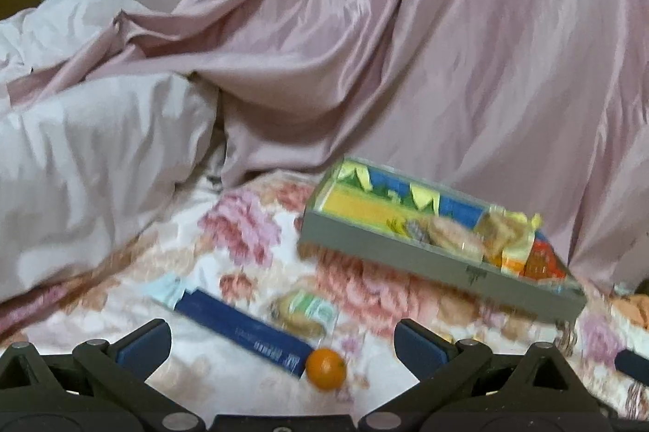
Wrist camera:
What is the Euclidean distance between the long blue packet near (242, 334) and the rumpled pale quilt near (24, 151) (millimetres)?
240 millimetres
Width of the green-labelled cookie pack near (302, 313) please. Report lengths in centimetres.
6.2 centimetres
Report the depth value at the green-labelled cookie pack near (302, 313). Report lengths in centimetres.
31.5 centimetres
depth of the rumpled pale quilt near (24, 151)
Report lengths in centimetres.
21.1 centimetres
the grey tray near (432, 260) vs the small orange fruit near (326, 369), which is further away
the grey tray
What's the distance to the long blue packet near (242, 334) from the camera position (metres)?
0.288 metres
